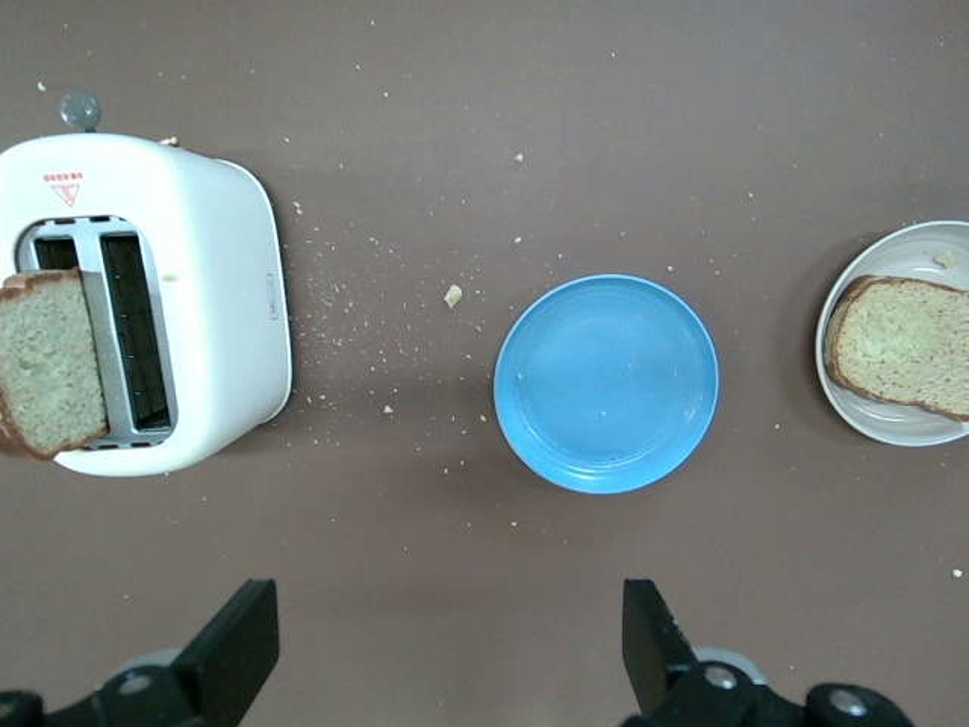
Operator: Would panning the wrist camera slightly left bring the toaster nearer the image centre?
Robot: Yes.
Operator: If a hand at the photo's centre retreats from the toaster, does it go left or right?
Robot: Right.
